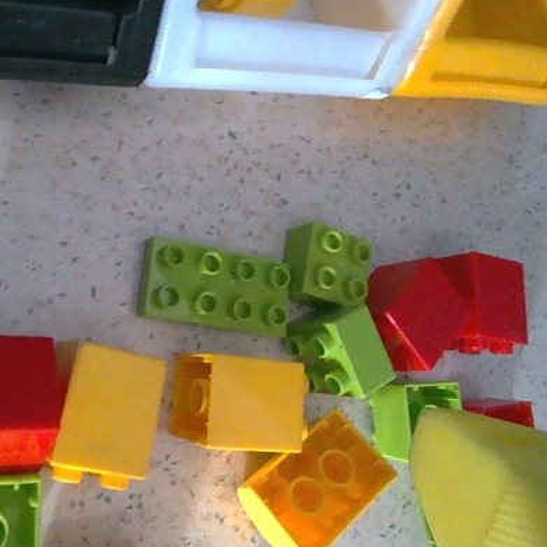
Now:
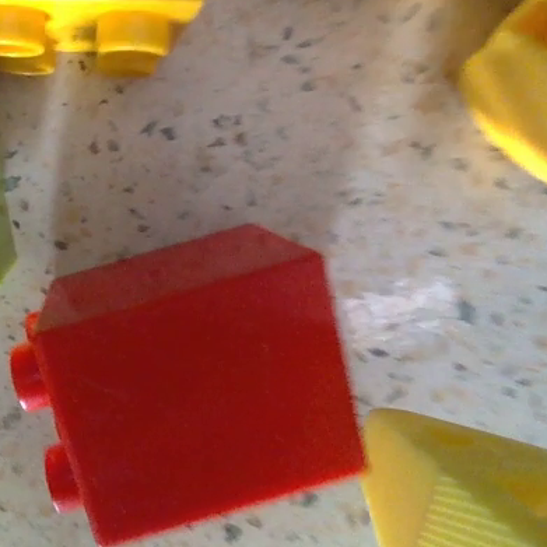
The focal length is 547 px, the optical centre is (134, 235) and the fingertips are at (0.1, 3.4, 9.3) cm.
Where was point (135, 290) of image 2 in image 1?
out of view
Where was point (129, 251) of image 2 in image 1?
out of view
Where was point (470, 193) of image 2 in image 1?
[239, 543]
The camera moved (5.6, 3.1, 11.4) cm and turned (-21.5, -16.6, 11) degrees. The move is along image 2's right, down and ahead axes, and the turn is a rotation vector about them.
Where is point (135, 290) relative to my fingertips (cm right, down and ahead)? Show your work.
Same point in image 1: out of view, so can't triangulate
Depth by eye ≈ 7.6 cm
Right of the camera = (x - centre x) × depth / focal length = (135 - 134) × 7.6 / 547 = 0.0 cm
Down from the camera = (y - centre y) × depth / focal length = (290 - 235) × 7.6 / 547 = 0.8 cm
From the fingertips = (right, down, depth) - fingertips = (0.0, 0.8, 7.6) - (0.1, 3.4, 9.3) = (-0.1, -2.6, -1.7) cm
Between the fingers? no
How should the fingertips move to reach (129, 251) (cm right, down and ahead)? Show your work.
Same point in image 1: out of view, so can't triangulate
Depth by eye ≈ 9.9 cm
Right of the camera = (x - centre x) × depth / focal length = (129 - 134) × 9.9 / 547 = -0.1 cm
Down from the camera = (y - centre y) × depth / focal length = (251 - 235) × 9.9 / 547 = 0.3 cm
From the fingertips = (right, down, depth) - fingertips = (-0.1, 0.3, 9.9) - (0.1, 3.4, 9.3) = (-0.2, -3.1, 0.6) cm
Between the fingers? no
